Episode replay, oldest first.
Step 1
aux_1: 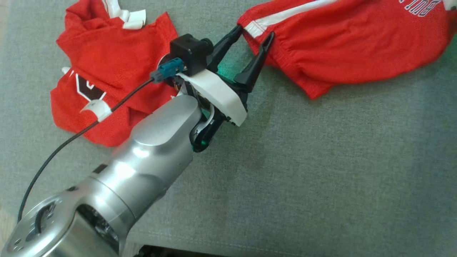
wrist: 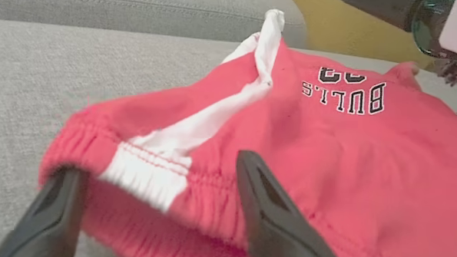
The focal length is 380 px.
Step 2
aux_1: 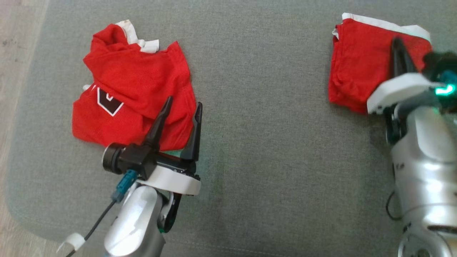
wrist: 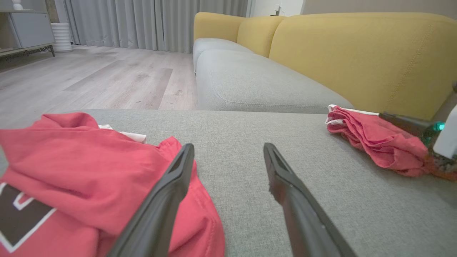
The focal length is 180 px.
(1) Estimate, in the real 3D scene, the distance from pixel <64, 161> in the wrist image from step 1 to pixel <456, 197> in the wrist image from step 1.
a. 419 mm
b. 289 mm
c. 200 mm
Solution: c
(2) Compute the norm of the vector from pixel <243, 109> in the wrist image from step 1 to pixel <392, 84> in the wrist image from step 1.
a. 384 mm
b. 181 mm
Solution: b
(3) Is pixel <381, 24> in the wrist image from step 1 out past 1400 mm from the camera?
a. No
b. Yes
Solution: a
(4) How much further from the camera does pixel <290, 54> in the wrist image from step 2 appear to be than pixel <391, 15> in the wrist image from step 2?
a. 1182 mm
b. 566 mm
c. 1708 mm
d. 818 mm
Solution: b
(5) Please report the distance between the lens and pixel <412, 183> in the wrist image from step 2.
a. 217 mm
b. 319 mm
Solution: a
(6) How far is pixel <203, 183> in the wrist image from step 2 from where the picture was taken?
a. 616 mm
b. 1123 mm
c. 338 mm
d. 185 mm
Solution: d
